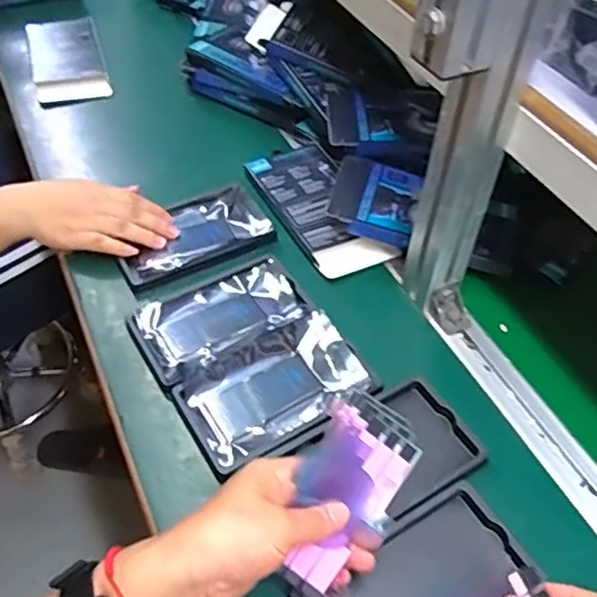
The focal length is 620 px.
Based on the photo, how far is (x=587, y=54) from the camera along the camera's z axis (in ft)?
1.39

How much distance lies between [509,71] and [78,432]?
106.9 centimetres

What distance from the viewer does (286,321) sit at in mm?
572

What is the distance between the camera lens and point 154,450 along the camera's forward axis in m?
0.49

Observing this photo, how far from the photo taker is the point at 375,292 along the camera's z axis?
61.3 centimetres

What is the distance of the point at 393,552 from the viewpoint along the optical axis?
17.61 inches

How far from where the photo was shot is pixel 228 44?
0.80 meters

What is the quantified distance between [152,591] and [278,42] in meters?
0.61

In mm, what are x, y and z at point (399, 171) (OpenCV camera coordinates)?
(107, -135, 658)

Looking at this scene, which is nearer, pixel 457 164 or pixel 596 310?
pixel 457 164

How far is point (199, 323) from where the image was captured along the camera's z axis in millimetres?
568

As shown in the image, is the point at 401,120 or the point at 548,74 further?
the point at 401,120

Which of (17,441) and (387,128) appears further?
(17,441)

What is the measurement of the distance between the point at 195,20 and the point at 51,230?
431mm

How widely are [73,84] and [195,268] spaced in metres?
0.38

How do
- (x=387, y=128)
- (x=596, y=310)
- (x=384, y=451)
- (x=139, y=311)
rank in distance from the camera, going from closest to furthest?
(x=384, y=451) < (x=139, y=311) < (x=387, y=128) < (x=596, y=310)

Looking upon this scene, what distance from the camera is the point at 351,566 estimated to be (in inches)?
15.70

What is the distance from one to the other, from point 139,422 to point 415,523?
0.23 m

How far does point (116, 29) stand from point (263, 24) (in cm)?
46.7

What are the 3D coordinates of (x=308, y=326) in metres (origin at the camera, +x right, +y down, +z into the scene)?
(0.009, 0.025, 0.555)

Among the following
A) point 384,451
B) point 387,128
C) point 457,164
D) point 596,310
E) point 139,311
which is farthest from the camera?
point 596,310

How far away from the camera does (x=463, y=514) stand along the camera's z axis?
1.528ft

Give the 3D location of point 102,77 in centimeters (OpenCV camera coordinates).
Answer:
(-26.0, -29.4, 82.3)
